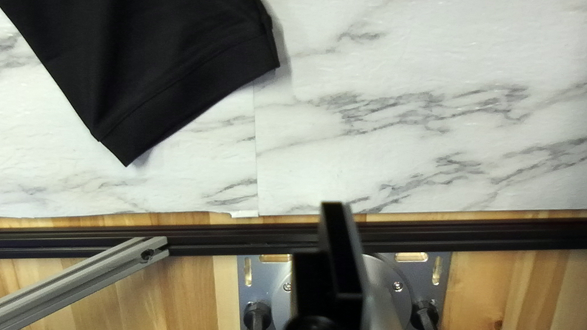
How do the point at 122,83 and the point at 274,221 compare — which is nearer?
the point at 122,83

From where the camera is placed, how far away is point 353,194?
19.59 inches

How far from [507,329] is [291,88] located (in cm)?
31.4

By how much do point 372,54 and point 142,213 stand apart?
8.85 inches

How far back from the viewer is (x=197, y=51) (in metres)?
0.439

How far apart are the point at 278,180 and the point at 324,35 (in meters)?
0.120

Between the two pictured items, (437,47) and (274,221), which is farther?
(274,221)

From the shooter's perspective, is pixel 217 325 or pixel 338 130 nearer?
pixel 338 130

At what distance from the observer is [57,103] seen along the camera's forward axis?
0.457 meters

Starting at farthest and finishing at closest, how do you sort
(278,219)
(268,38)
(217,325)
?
(217,325) > (278,219) > (268,38)

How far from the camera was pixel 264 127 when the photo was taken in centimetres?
47.1

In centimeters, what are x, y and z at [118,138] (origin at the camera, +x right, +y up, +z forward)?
(-13.5, 2.1, 46.1)

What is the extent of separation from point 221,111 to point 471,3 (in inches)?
7.65

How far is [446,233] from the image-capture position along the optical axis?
19.99 inches

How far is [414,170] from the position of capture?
49.0 centimetres

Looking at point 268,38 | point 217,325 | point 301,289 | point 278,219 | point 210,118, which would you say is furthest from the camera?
point 217,325

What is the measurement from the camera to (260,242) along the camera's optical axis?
0.500 meters

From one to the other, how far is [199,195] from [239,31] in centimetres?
14.0

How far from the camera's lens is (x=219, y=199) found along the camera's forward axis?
49.5 centimetres

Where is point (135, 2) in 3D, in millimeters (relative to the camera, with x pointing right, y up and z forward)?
(-111, 113, 427)

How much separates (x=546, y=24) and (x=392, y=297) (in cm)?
23.5

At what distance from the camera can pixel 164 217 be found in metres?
0.502

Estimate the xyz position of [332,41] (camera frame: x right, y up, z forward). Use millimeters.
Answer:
(27, 89, 446)
